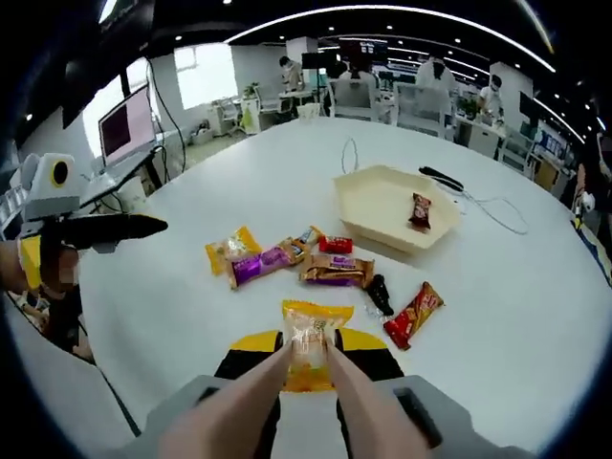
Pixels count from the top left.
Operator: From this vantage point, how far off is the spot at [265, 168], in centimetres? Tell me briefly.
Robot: The depth of the spot at [265, 168] is 46.3 centimetres.
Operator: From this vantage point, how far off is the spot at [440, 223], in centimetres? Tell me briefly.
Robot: The depth of the spot at [440, 223] is 27.3 centimetres.
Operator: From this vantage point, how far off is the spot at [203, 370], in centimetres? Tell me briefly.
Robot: The depth of the spot at [203, 370] is 15.1 centimetres.
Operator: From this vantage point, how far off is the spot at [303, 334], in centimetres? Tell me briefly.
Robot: The depth of the spot at [303, 334] is 11.4 centimetres.
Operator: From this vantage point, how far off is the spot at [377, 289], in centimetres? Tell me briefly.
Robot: The depth of the spot at [377, 289] is 20.3 centimetres.
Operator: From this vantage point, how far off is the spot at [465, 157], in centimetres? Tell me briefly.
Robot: The depth of the spot at [465, 157] is 53.1 centimetres.
